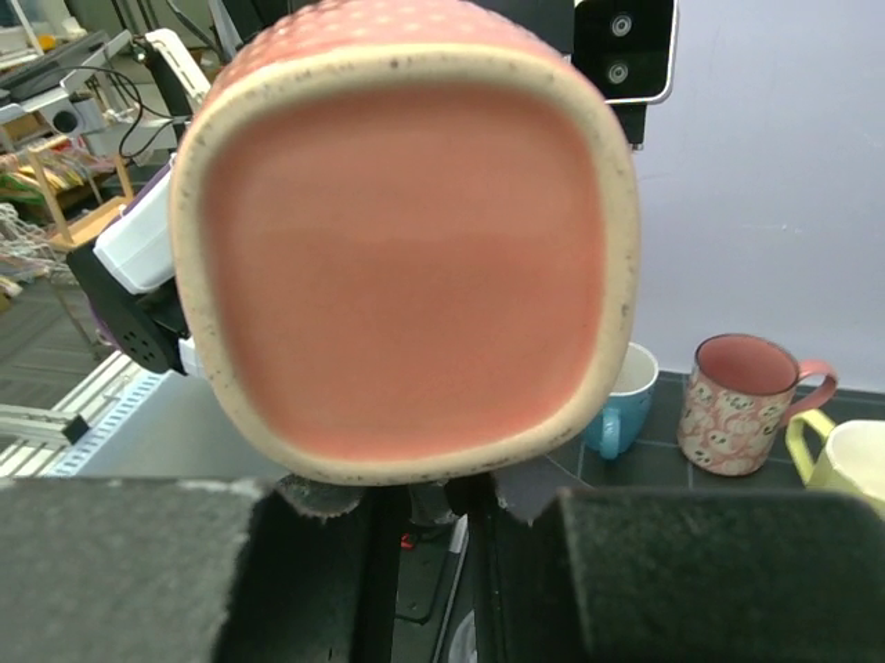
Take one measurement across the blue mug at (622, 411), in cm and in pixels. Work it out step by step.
Real size ≈ 11.1 cm
Edges: (600, 454), (652, 355)
Size in pixels = √((652 - 600)² + (454 - 355)²) = 112 px
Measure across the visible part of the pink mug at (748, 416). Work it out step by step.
Real size ≈ 13.2 cm
Edges: (727, 475), (775, 346)
Size in pixels = √((775 - 727)² + (475 - 346)²) = 138 px
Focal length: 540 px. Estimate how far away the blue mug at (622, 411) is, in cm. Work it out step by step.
Distance from the camera = focal length × real size / size in pixels = 540 × 11.1 / 112 = 53.5 cm
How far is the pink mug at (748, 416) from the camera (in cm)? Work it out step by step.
Distance from the camera = focal length × real size / size in pixels = 540 × 13.2 / 138 = 51.7 cm
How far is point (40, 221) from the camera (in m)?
2.949
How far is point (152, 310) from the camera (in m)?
0.464
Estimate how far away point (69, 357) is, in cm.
215.7
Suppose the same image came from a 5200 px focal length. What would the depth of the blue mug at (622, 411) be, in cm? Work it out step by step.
Distance from the camera = focal length × real size / size in pixels = 5200 × 11.1 / 112 = 515.4 cm
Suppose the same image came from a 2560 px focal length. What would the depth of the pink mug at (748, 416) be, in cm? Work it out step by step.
Distance from the camera = focal length × real size / size in pixels = 2560 × 13.2 / 138 = 244.9 cm
